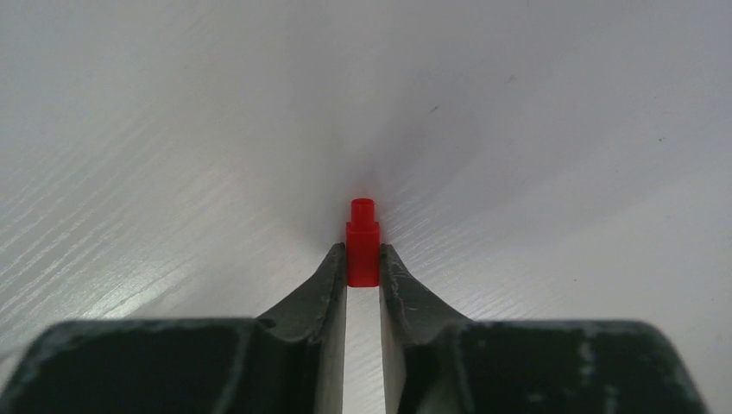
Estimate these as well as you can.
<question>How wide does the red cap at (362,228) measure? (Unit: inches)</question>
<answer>0.5in</answer>
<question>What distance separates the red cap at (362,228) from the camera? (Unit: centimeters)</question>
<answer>13.9cm</answer>
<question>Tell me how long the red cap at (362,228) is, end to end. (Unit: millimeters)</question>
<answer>34mm</answer>
